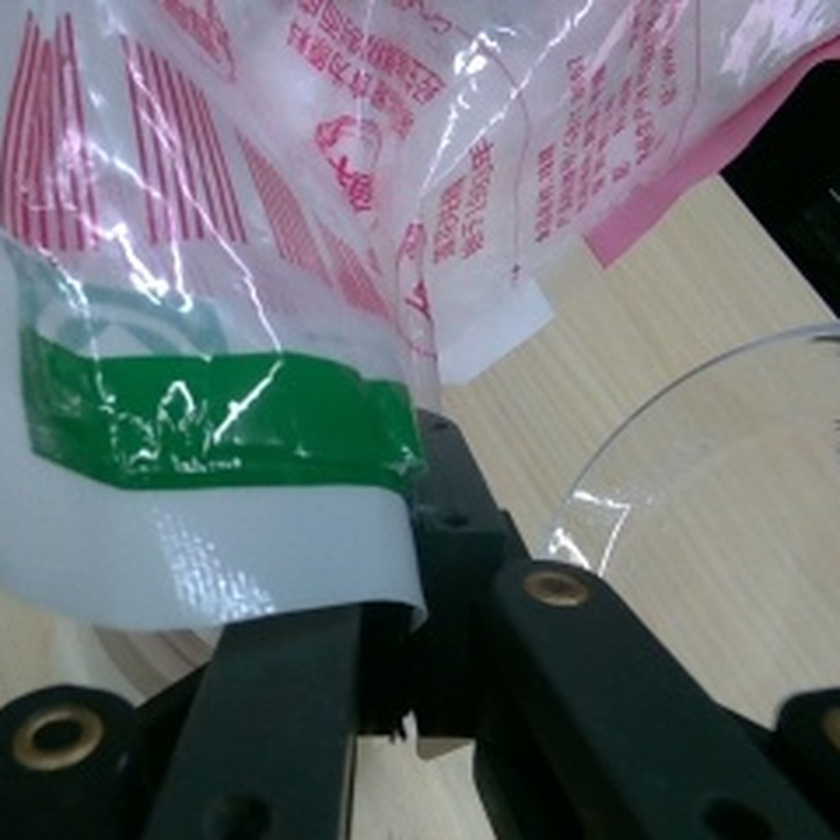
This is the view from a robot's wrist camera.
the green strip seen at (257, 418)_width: 13 mm.
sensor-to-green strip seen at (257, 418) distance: 78 mm.
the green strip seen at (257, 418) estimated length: 43 mm.
